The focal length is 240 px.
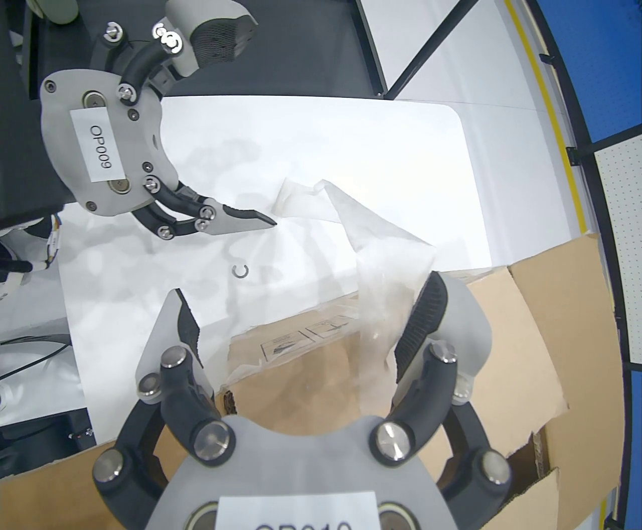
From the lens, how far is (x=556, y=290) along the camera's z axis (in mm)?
198

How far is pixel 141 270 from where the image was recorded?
26.6cm

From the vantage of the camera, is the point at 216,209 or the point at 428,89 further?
the point at 428,89

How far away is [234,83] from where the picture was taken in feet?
1.65

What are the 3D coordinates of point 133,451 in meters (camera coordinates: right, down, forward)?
(-0.050, 0.051, 0.067)

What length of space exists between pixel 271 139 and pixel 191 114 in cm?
10.0

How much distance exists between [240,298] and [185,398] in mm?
228

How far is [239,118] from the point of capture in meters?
0.30

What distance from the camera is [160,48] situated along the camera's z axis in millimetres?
107

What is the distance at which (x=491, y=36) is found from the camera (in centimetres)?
132.7

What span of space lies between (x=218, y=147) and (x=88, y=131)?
0.19 meters

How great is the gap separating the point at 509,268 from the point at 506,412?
10.9 cm

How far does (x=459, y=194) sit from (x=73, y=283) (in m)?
0.54

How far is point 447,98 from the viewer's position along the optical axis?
116.1 centimetres

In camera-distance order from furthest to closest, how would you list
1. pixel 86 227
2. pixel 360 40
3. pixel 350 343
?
pixel 360 40 > pixel 86 227 > pixel 350 343

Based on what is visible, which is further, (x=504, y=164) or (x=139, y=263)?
(x=504, y=164)

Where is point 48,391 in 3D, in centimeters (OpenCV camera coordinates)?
(-49.2, 22.2, 42.8)

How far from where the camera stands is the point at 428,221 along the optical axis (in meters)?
0.37

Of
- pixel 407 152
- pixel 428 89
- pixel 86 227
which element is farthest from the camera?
pixel 428 89

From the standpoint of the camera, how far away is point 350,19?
58.3 centimetres

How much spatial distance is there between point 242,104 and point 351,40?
521 millimetres

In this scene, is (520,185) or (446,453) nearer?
(446,453)

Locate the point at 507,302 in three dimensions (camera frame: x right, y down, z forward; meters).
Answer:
(0.158, 0.025, 0.184)
